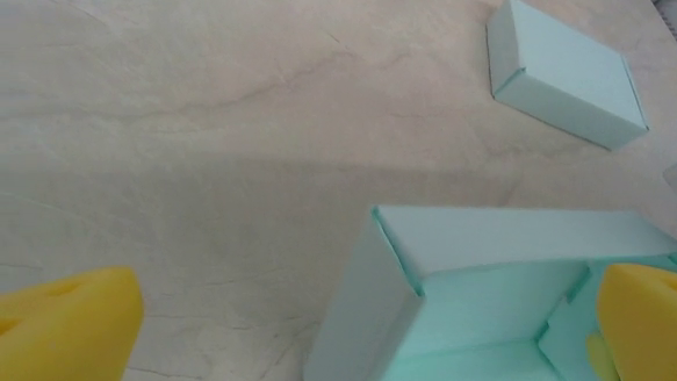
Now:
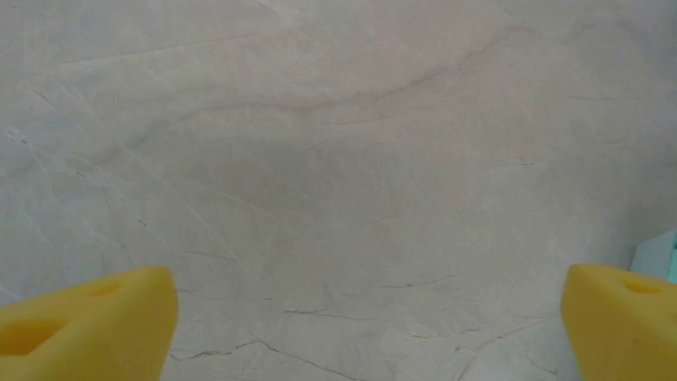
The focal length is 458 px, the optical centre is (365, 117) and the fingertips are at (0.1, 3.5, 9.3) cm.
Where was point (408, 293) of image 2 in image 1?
[229, 288]
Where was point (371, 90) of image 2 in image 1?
[202, 101]
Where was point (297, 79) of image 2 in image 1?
[125, 89]
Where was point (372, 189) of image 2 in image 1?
[198, 194]
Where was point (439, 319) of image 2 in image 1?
[260, 310]
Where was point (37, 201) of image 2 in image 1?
out of view
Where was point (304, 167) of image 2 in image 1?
[127, 173]
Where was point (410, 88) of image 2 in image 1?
[241, 102]
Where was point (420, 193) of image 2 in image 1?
[246, 196]
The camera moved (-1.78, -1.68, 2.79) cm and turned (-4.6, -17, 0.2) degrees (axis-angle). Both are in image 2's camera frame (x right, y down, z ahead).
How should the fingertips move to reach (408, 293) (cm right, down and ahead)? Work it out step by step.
Same point in image 1: (229, 288)
Lens distortion: small
With the camera's turn undone = (229, 288) rotated by (4.6, 17, -0.2) degrees = (371, 241)
Disparity in y = 241 − 293 = -52 px
Pixels from centre = 241 − 117 = 124 px
Depth = (focal length × move down − pixels from centre × move ahead) / disparity = (458 × (-1.68) − 124 × 2.79) / (-52) = (-769.44 − 345.96) / (-52) = -1115.4 / (-52) = 21.5 cm
Right of the camera = (x − centre x) × depth / focal length = (408 − 365) × 21.5 / 458 = 2.0 cm
Down from the camera = (y − centre y) × depth / focal length = (293 − 117) × 21.5 / 458 = 8.3 cm
Offset = (right, down, depth) − fingertips = (2.0, 8.3, 21.5) − (0.1, 3.5, 9.3) = (1.9, 4.8, 12.2) cm
Would closing now pinch that exact spot? no
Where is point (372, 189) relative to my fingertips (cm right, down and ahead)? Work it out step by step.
Same point in image 1: (198, 194)
Lens distortion: small
With the camera's turn undone = (198, 194) rotated by (4.6, 17, -0.2) degrees = (342, 153)
Disparity in y = 153 − 189 = -36 px
Pixels from centre = 153 − 117 = 36 px
Depth = (focal length × move down − pixels from centre × move ahead) / disparity = (458 × (-1.68) − 36 × 2.79) / (-36) = (-769.44 − 100.44) / (-36) = -869.88 / (-36) = 24.2 cm
Right of the camera = (x − centre x) × depth / focal length = (372 − 365) × 24.2 / 458 = 0.4 cm
Down from the camera = (y − centre y) × depth / focal length = (189 − 117) × 24.2 / 458 = 3.8 cm
Offset = (right, down, depth) − fingertips = (0.4, 3.8, 24.2) − (0.1, 3.5, 9.3) = (0.3, 0.3, 14.9) cm
Would closing now pinch that exact spot? no
